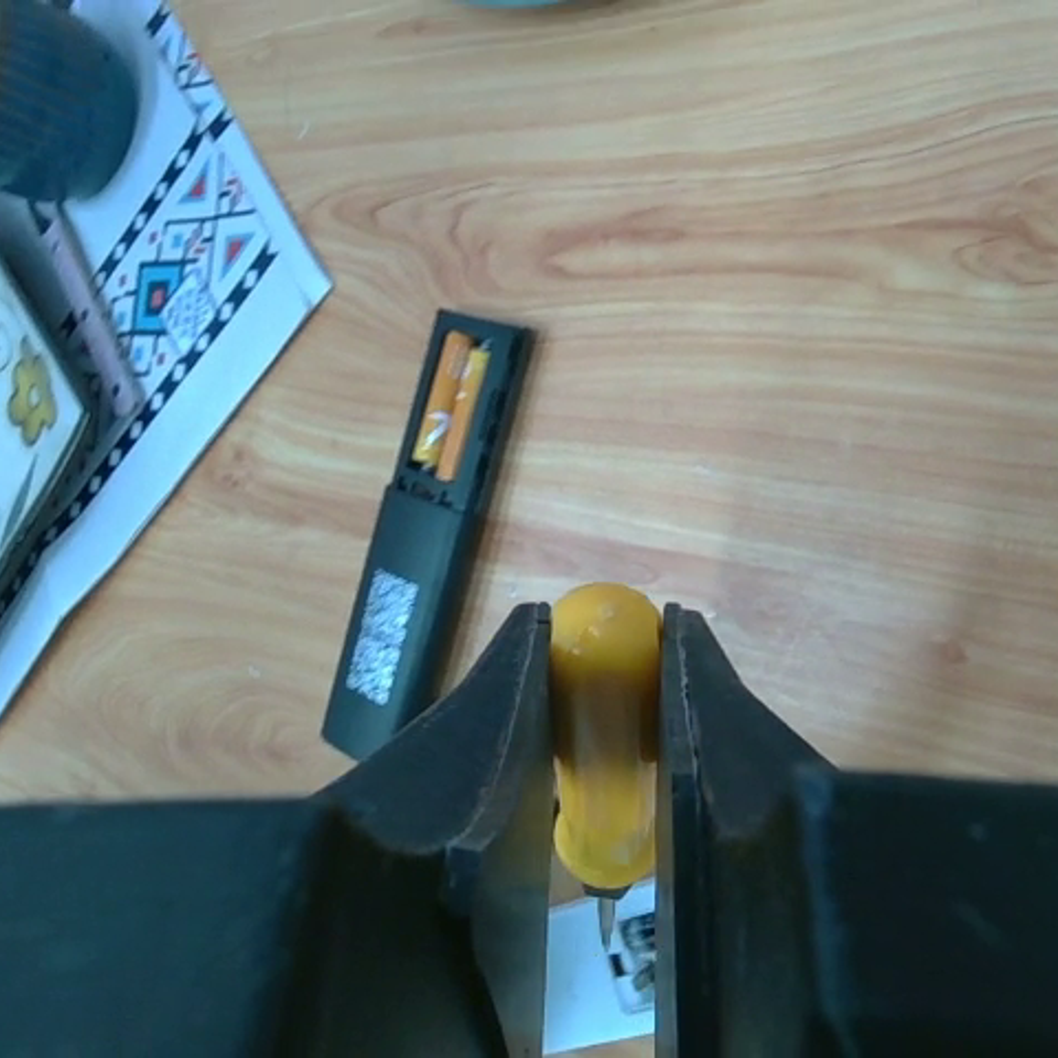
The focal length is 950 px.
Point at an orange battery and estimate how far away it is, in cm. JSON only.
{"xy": [457, 342], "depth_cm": 30.4}
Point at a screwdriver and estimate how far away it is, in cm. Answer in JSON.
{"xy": [607, 622], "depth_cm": 12.6}
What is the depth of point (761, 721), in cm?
9.6
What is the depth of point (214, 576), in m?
0.377
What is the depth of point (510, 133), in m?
0.313
